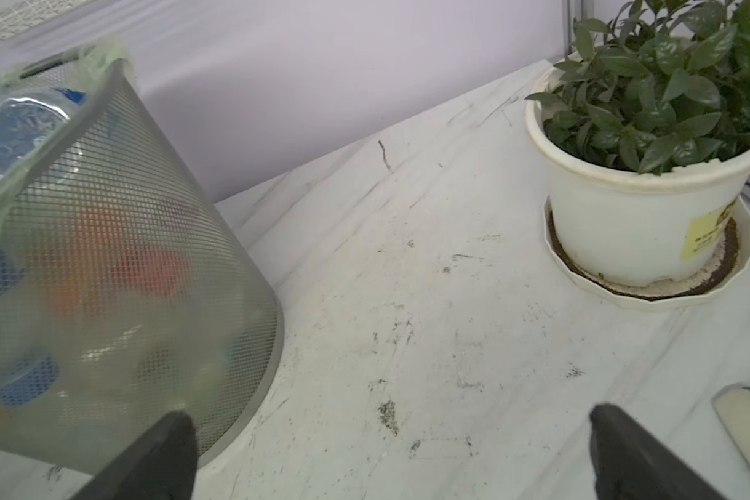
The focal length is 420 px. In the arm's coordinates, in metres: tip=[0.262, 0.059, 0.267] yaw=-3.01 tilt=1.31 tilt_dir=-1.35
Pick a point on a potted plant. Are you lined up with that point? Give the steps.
Potted plant: at (666, 109)
Going straight down, the gripper lands: below the picture
Offset right in the picture ≈ 0.150 m
Offset up in the picture ≈ 0.177 m
Picture right, in the arm's axes = (cos(yaw), sin(yaw)) = (cos(-3.01), sin(-3.01)) = (-0.991, -0.131)
Picture up, in the arm's axes = (-sin(yaw), cos(yaw)) = (0.131, -0.991)
Move = offset right · picture right + offset up · picture up = 0.150 · (-0.991, -0.131) + 0.177 · (0.131, -0.991) = (-0.125, -0.195) m
New position = tip + move = (0.262, 0.059) + (-0.125, -0.195) = (0.137, -0.136) m
Distance to move = √((-0.125)² + (-0.195)²) = 0.232 m
Lined up (within 0.02 m)? 0.232 ≥ 0.02, so no
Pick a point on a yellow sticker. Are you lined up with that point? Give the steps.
Yellow sticker: at (707, 227)
Going straight down, the gripper lands: below the picture
Offset right in the picture ≈ 0.181 m
Offset up in the picture ≈ 0.165 m
Picture right, in the arm's axes = (cos(yaw), sin(yaw)) = (cos(-3.01), sin(-3.01)) = (-0.991, -0.131)
Picture up, in the arm's axes = (-sin(yaw), cos(yaw)) = (0.131, -0.991)
Move = offset right · picture right + offset up · picture up = 0.181 · (-0.991, -0.131) + 0.165 · (0.131, -0.991) = (-0.158, -0.187) m
New position = tip + move = (0.262, 0.059) + (-0.158, -0.187) = (0.104, -0.128) m
Distance to move = √((-0.158)² + (-0.187)²) = 0.245 m
Lined up (within 0.02 m)? 0.245 ≥ 0.02, so no
